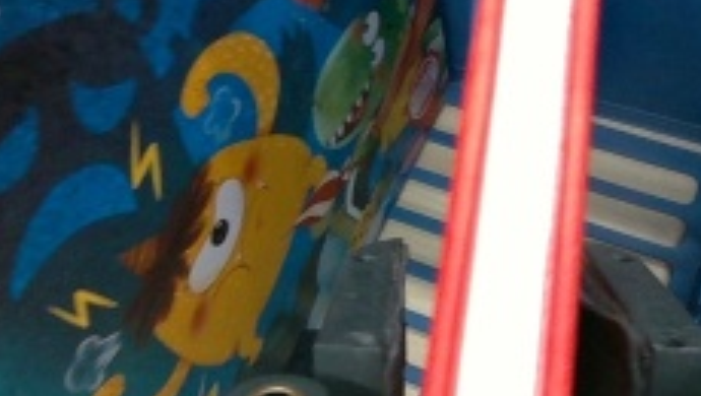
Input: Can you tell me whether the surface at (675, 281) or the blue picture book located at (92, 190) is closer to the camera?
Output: blue picture book located at (92, 190)
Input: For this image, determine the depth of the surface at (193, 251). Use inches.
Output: 7.7
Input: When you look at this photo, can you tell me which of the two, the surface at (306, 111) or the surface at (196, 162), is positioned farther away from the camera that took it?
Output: surface at (306, 111)
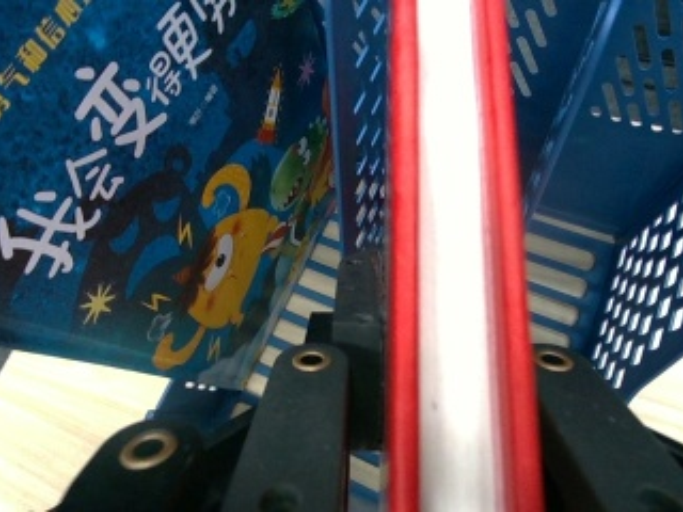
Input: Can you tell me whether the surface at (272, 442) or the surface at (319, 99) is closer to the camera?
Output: surface at (272, 442)
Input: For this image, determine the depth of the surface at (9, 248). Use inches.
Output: 6.1
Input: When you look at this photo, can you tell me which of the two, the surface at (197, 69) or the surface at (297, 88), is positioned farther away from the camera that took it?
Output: surface at (297, 88)
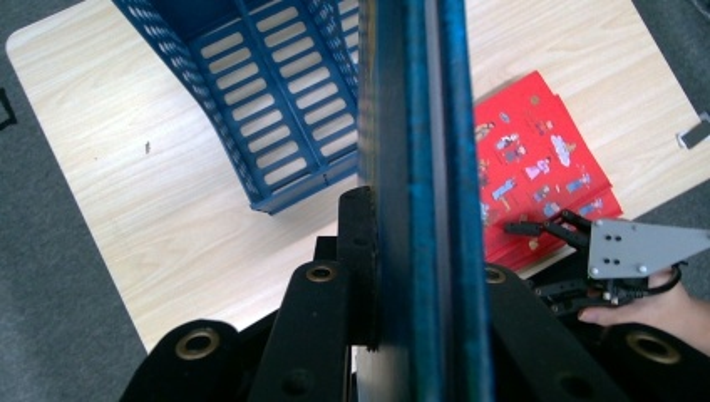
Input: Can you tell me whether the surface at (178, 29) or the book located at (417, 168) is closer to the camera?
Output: book located at (417, 168)
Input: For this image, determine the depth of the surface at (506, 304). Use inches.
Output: 2.7
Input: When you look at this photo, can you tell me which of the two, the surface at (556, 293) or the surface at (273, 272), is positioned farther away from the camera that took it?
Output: surface at (273, 272)
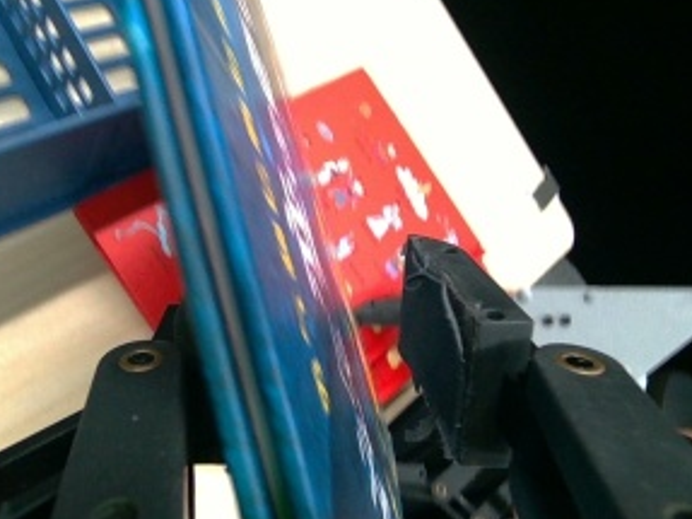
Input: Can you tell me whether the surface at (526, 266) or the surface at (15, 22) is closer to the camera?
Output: surface at (15, 22)
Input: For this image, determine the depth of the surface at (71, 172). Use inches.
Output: 10.1
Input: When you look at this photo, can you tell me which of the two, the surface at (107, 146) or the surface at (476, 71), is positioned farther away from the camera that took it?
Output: surface at (476, 71)
